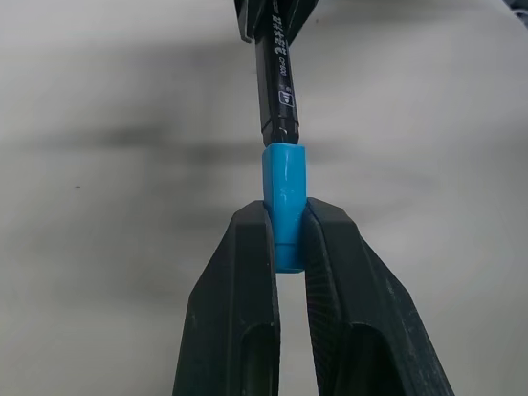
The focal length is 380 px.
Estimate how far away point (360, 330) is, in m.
0.060
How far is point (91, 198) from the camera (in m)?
0.185
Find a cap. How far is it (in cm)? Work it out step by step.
Location: (284, 201)
Edges: (285, 143), (285, 272)
Size in pixels = 272 - 143 = 129 px
True size ≈ 3.3 cm
Distance = focal length × true size / size in pixels = 380 × 3.3 / 129 = 9.7 cm
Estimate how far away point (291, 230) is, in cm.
9.4
